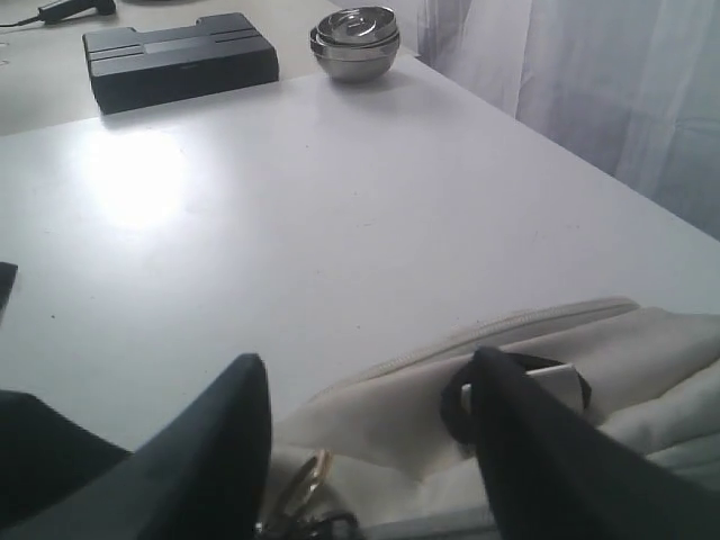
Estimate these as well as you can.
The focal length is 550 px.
<question>how far away is the zipper at (619, 303) from the camera in this shot
Use centimeters.</question>
<answer>23.6 cm</answer>
<question>what sideways move puts the gripper in line with the zipper at (619, 303) in centimeters?</question>
<answer>11.0 cm right</answer>
